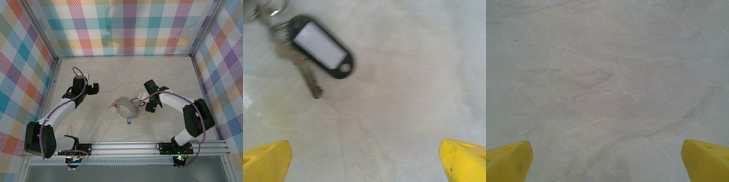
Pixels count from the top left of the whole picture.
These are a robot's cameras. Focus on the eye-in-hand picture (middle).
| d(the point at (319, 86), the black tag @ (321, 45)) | 2.9cm. |
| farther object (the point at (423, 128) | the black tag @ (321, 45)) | The point at (423, 128). |
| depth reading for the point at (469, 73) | 14.8cm. |
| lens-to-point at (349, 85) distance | 11.4cm. |
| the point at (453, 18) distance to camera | 12.2cm. |
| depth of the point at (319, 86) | 10.7cm. |
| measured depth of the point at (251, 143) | 10.6cm. |
